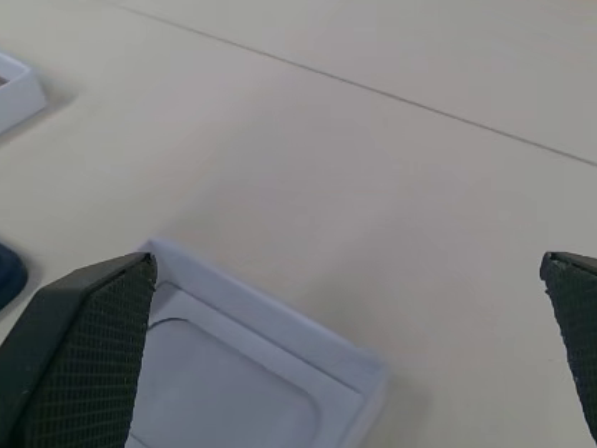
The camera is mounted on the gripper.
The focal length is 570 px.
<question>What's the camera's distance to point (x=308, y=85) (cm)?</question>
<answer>27.6 cm</answer>
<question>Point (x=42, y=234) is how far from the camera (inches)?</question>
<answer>8.6 in</answer>
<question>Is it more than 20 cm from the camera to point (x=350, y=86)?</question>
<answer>Yes</answer>
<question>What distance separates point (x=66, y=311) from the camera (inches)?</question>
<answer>2.8 in</answer>
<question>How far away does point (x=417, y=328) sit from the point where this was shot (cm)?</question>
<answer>17.5 cm</answer>
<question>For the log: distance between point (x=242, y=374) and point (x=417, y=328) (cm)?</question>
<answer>5.5 cm</answer>
